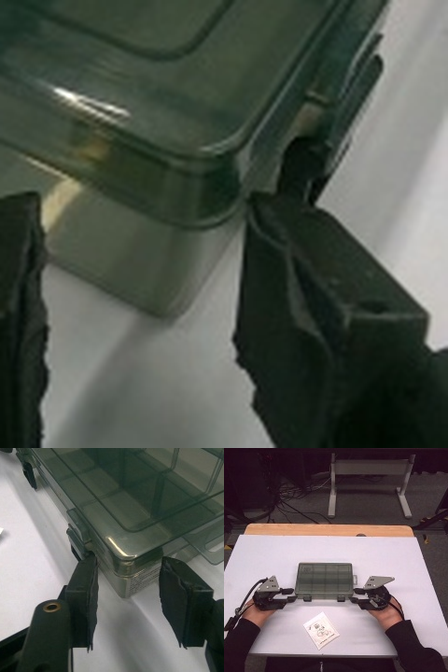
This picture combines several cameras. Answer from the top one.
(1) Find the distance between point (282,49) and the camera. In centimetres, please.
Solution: roughly 10 centimetres
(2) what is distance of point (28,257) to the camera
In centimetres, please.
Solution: roughly 9 centimetres
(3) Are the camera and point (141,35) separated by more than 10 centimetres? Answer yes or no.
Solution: yes
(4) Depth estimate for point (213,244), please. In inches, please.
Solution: roughly 4 inches
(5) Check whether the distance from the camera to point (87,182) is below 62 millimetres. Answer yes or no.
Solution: no
